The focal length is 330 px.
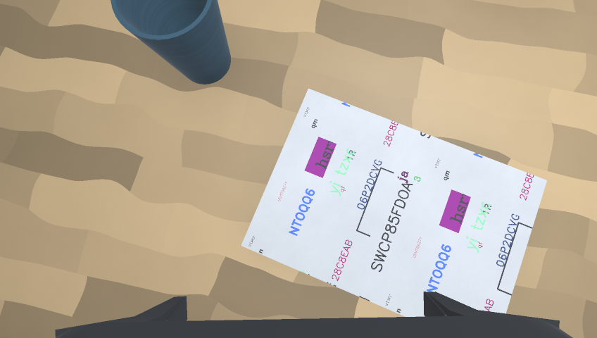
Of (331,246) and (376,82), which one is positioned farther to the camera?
(376,82)

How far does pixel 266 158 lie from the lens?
0.294m

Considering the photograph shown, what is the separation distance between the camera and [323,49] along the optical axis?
12.12 inches

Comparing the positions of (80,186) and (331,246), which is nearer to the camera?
(331,246)

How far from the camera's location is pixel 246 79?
0.305 metres

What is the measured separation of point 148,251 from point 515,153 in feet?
1.102

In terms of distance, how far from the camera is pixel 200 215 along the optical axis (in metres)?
0.287

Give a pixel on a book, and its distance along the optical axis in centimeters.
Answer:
(393,211), 26.0 centimeters

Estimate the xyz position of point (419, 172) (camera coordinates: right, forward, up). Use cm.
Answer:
(9.8, 26.4, -0.3)

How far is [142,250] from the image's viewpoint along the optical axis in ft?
0.932

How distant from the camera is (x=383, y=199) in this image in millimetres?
262

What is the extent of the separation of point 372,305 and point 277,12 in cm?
28.2

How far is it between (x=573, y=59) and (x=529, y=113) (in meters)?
0.069

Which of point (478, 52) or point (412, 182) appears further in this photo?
point (478, 52)

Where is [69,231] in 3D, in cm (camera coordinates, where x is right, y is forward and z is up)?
(-20.3, 28.8, -5.5)

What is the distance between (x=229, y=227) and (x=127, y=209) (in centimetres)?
9.3

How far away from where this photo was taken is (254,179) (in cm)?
29.1

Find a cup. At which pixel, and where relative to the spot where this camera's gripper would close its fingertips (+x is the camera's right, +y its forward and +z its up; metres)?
(184, 46), offset (-0.082, 0.084, 0.143)

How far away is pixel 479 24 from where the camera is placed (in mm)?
308
